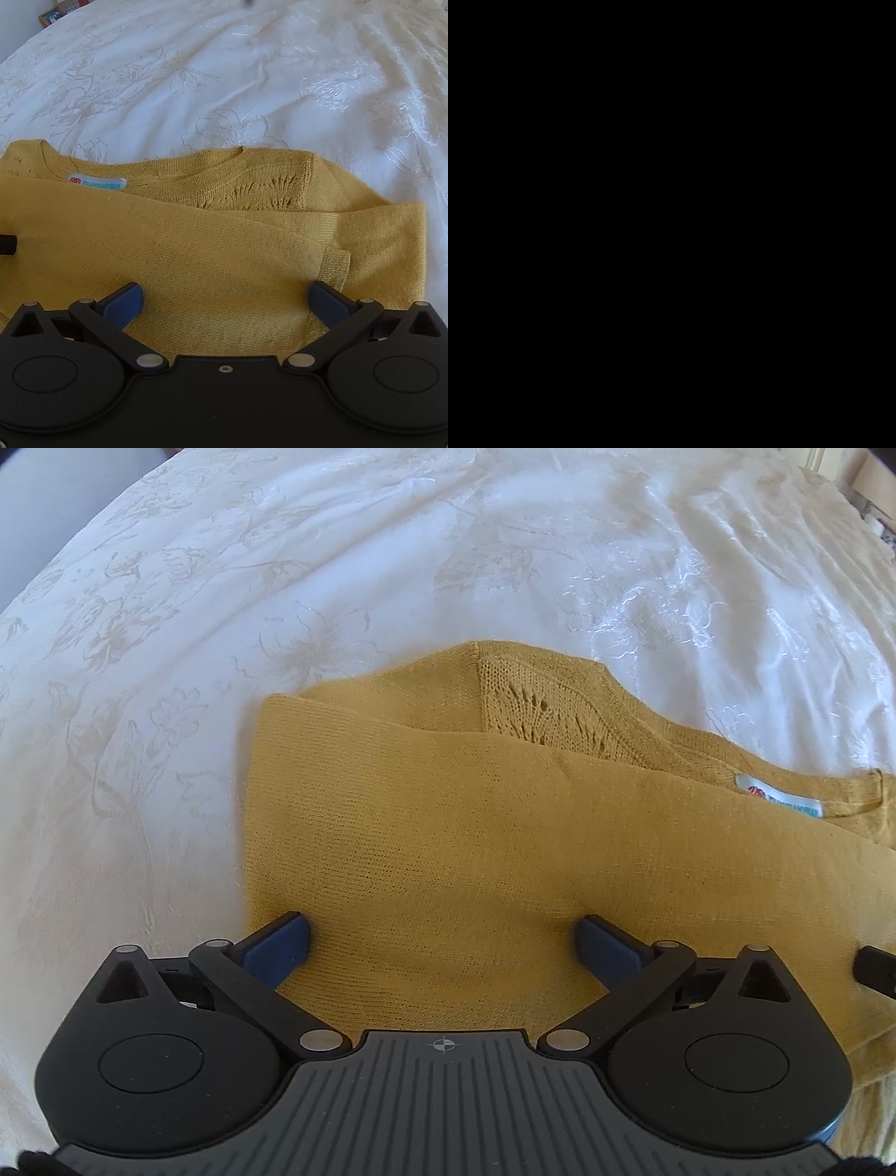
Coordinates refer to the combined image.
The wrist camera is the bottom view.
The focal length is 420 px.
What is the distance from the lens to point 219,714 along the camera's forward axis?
0.159 meters

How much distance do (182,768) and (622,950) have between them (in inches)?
6.79

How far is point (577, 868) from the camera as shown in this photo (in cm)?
12.9

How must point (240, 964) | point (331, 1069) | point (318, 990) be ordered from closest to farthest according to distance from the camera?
point (331, 1069), point (240, 964), point (318, 990)

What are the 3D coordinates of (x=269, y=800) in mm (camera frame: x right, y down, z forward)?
(-62, -7, 140)

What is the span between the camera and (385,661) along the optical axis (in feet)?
0.545

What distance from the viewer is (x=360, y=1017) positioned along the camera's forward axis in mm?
115

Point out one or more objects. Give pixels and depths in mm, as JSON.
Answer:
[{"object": "mustard knit sweater", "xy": [448, 840], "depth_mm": 134}, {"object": "white floral bedspread", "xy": [223, 588], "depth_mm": 199}]

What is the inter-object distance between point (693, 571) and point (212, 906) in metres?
0.328

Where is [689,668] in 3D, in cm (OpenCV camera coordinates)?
(12.0, -7.3, 16.5)

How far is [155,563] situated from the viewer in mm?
226

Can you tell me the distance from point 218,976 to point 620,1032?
0.264ft

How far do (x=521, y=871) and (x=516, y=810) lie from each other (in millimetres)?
21

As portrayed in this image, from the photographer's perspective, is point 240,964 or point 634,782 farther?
point 634,782

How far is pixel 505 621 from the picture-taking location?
0.569 feet

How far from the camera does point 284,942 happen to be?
10.7 cm

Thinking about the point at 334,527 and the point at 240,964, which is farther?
the point at 334,527

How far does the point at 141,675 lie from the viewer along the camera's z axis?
0.175 m
